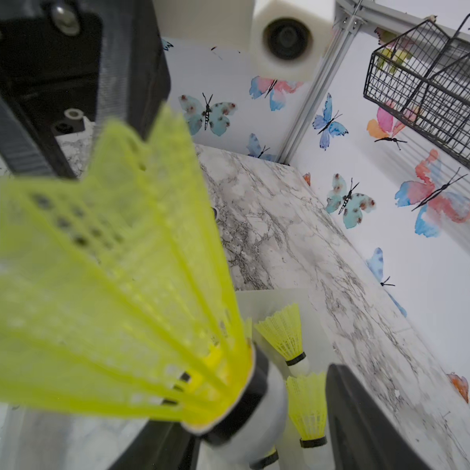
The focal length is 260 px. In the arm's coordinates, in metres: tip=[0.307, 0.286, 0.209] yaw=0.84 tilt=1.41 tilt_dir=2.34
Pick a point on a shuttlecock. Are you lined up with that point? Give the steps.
Shuttlecock: at (279, 328)
Where the gripper would land if it went straight down: below the image
Error right in the image: about 0.092 m
Error up in the image: about 0.140 m
Image right, in the arm's axes = (cos(yaw), sin(yaw)) = (cos(0.84), sin(0.84)) = (0.667, 0.745)
Image up, in the arm's axes = (-sin(yaw), cos(yaw)) = (-0.745, 0.667)
Move = error right * image right + error up * image up = 0.092 * (0.667, 0.745) + 0.140 * (-0.745, 0.667) = (-0.043, 0.162) m
New position = tip + move = (0.307, 0.286) + (-0.043, 0.162) = (0.264, 0.448) m
Length of the move = sqrt((-0.043)^2 + 0.162^2) = 0.168 m
Lined up (within 0.02 m)? 0.168 >= 0.02, so no
